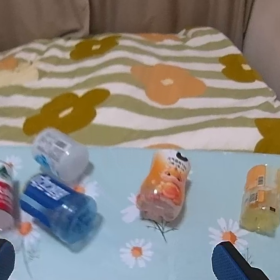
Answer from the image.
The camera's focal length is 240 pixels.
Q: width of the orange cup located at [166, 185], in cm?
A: ~5.5 centimeters
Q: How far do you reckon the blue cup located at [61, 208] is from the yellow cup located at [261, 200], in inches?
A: ~9.7 inches
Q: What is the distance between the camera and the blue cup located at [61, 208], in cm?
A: ~26.4 centimeters
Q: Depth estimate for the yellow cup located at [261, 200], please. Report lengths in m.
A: ~0.255 meters
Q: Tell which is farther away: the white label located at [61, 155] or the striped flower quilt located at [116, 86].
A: the striped flower quilt
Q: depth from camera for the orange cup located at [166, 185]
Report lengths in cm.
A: ~27.6 centimeters
